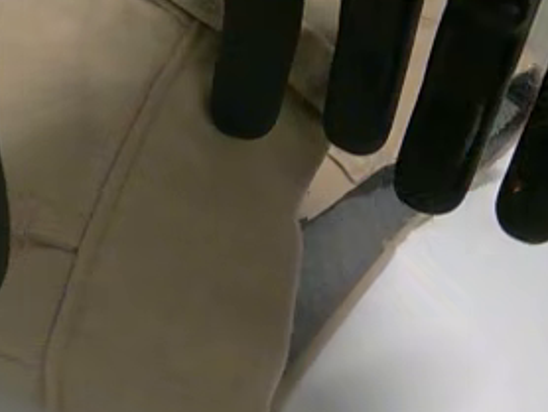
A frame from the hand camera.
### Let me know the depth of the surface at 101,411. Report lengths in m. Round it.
Its depth is about 0.15 m.

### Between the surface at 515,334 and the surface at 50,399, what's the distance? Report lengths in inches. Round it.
roughly 8 in

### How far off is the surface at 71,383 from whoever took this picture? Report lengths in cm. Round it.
It's 15 cm away.

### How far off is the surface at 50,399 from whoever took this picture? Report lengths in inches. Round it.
It's about 6 in away.

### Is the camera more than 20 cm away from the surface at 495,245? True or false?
true

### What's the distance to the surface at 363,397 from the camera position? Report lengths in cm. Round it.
Roughly 21 cm.

